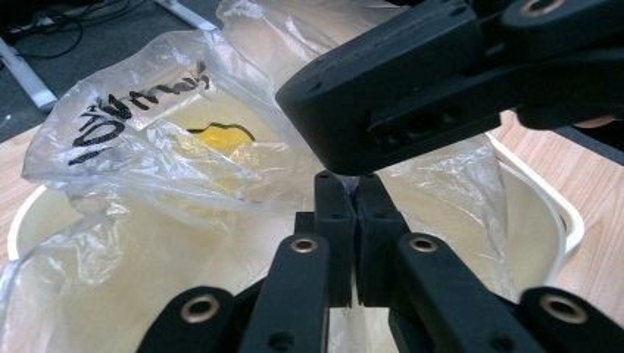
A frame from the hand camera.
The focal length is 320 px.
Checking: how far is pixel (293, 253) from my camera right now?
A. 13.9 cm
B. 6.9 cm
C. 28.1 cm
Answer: B. 6.9 cm
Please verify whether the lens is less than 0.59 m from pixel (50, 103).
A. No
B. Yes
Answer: A. No
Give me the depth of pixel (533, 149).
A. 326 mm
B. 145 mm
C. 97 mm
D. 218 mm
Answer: A. 326 mm
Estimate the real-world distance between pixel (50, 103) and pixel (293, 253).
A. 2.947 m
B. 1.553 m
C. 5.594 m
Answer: B. 1.553 m
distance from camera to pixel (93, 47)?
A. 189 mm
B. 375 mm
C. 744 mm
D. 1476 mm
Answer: D. 1476 mm
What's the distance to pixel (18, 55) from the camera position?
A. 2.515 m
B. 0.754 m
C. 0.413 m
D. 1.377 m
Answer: D. 1.377 m
